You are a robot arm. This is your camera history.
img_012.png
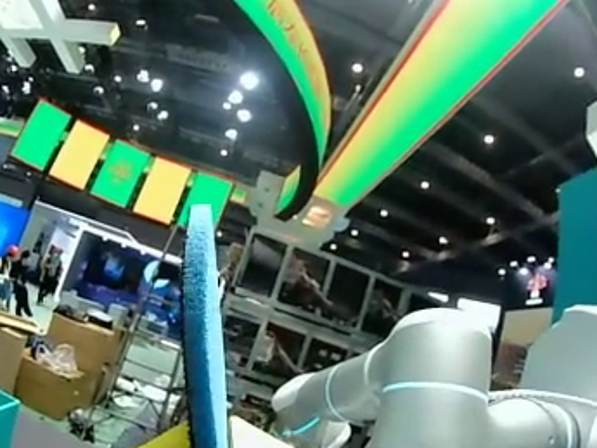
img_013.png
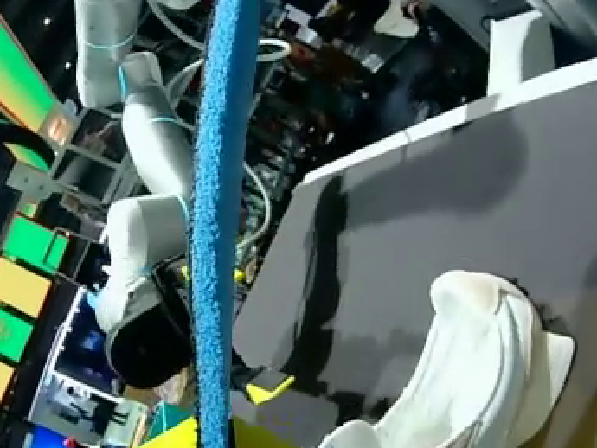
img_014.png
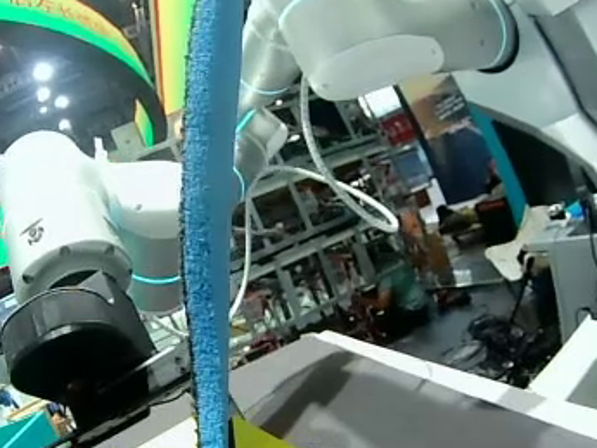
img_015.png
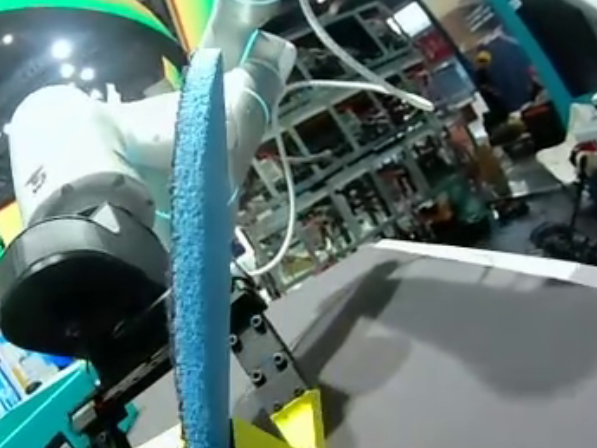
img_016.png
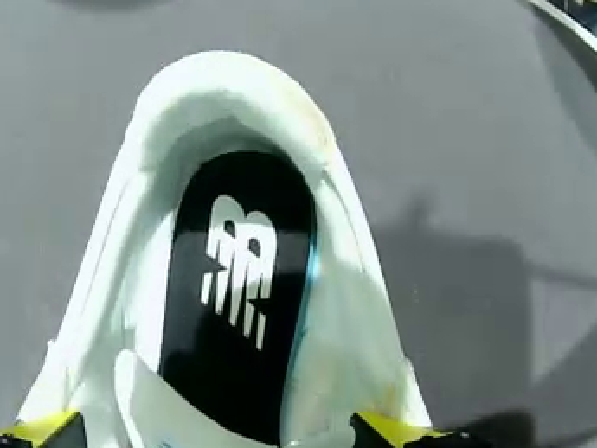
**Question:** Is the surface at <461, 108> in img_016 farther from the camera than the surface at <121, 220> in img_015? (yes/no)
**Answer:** Yes.

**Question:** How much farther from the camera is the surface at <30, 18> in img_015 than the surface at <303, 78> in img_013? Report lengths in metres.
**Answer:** 0.5

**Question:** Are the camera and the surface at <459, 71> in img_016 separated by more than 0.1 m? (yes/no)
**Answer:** Yes.

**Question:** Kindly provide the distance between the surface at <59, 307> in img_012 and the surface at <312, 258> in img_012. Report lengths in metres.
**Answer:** 2.3

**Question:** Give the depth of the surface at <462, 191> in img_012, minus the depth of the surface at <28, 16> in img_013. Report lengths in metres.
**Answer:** 2.5

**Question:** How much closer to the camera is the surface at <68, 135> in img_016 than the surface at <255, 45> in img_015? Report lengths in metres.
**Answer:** 0.3

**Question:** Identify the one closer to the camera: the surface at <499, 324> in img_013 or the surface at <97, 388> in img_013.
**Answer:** surface at <499, 324> in img_013

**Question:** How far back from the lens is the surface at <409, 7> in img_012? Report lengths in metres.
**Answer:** 4.2

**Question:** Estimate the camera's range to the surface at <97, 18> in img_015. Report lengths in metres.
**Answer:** 4.0

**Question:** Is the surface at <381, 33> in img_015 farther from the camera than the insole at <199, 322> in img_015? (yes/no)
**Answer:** Yes.

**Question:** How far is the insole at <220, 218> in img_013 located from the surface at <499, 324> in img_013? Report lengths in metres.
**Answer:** 0.2

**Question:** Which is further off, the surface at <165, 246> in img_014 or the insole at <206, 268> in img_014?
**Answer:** surface at <165, 246> in img_014

